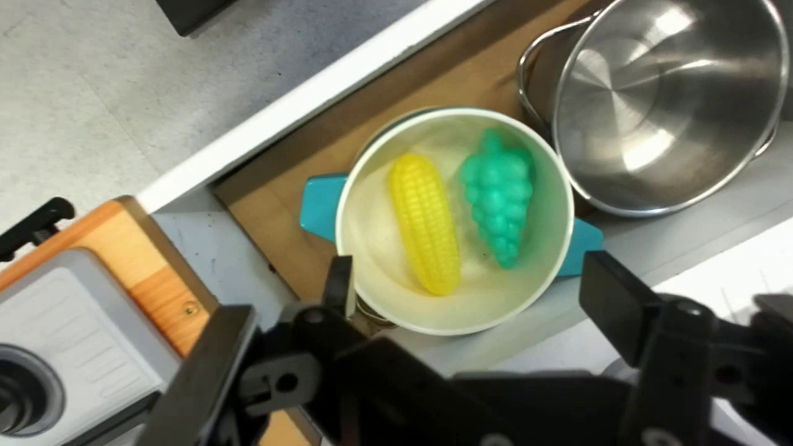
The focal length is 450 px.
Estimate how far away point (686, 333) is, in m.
0.097
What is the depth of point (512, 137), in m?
0.236
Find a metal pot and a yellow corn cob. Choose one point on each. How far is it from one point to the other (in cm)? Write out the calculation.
Metal pot: pixel (653, 88), depth: about 26.2 cm
Yellow corn cob: pixel (419, 202), depth: about 26.0 cm
Difference across the image: about 15.0 cm
Depth difference = 26.2 - 26.0 = 0.2 cm
Total distance = sqrt(difference across the image^2 + depth difference^2) = sqrt(15.0^2 + 0.2^2) = 15.0 cm
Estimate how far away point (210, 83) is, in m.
0.728
